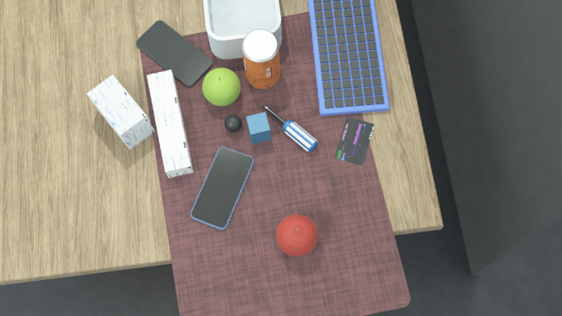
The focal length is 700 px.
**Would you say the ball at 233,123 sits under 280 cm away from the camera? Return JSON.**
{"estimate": true}

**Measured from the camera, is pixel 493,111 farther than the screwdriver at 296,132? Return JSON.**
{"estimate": true}

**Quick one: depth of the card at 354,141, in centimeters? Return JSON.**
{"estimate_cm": 131}

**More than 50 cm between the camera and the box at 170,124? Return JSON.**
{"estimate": true}

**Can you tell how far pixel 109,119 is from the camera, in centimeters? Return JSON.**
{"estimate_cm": 125}

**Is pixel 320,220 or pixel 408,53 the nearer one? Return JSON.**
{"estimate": "pixel 320,220"}

